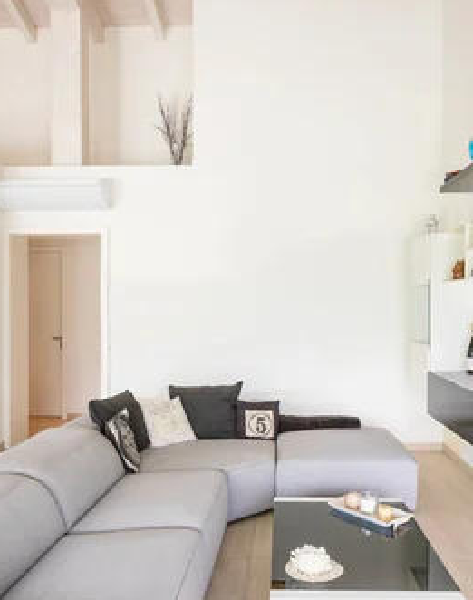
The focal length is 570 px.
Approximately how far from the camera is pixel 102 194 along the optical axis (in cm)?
502

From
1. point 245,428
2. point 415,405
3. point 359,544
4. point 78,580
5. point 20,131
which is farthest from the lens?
point 20,131

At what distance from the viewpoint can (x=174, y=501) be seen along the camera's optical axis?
2504 mm

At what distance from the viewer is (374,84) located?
496 cm

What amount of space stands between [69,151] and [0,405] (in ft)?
7.62

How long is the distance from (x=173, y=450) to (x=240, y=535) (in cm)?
70

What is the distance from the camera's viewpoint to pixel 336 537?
2.26 meters

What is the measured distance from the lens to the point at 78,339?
6700 mm

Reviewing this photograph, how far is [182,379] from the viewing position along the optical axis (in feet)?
16.8

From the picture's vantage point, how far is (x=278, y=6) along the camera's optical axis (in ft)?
16.5

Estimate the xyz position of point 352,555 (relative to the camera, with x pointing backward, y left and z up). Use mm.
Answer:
(-2089, -436, -949)

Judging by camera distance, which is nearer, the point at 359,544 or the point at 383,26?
the point at 359,544

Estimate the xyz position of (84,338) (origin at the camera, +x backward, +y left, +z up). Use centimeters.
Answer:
(-669, 171, -43)

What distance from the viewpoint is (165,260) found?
5.13 m

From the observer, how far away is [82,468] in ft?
8.58

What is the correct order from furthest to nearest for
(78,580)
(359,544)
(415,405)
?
(415,405)
(359,544)
(78,580)

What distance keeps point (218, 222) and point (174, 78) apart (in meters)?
1.88

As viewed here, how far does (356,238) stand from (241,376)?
1.59 meters

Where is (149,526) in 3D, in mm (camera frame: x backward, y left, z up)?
(-2298, 334, -893)

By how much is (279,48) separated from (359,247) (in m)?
1.92

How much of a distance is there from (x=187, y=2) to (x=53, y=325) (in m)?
3.77

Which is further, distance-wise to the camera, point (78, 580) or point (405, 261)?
point (405, 261)
